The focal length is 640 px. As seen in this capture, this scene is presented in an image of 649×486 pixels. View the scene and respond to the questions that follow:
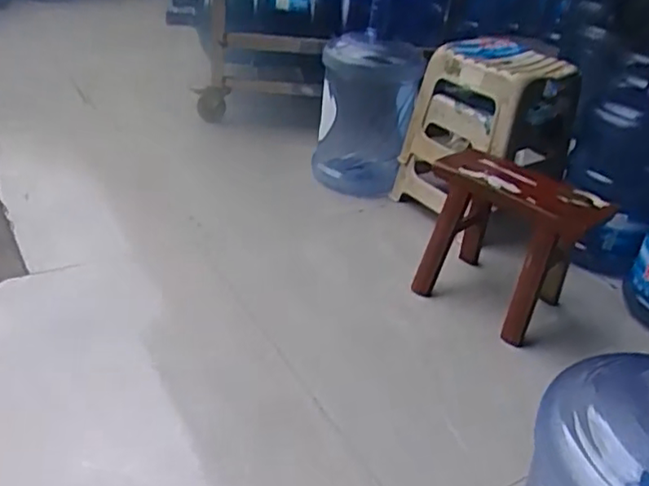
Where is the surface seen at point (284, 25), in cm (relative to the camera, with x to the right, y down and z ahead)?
(-13.1, -70.4, 207.3)

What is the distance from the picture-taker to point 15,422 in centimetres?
101.0

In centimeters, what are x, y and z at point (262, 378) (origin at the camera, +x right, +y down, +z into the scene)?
(-10.2, 22.2, 104.6)

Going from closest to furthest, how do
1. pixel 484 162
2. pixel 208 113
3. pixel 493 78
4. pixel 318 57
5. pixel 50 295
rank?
pixel 50 295, pixel 484 162, pixel 493 78, pixel 318 57, pixel 208 113

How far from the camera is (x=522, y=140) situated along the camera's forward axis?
1614mm

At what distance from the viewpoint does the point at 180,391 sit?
1.041 metres

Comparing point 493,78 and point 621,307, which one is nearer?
point 621,307

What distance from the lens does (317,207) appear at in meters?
1.528

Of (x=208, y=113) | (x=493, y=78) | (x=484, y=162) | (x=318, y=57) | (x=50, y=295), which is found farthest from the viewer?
(x=208, y=113)

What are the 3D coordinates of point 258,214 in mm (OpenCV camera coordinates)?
(-159, -69, 1536)

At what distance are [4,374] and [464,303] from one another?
90.1 cm

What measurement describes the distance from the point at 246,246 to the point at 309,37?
882mm

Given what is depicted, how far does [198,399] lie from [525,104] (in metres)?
1.036

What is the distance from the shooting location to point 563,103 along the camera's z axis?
161.1 cm

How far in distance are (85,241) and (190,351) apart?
60.8cm

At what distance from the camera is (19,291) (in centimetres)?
121.4

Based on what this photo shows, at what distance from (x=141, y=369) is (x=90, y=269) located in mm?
321

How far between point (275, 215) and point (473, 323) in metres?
0.523

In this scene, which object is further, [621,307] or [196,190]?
[196,190]

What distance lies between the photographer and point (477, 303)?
4.584 feet

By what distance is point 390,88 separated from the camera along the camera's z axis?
176.2 cm

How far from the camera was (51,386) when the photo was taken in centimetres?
105.3

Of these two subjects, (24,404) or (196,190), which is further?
(196,190)
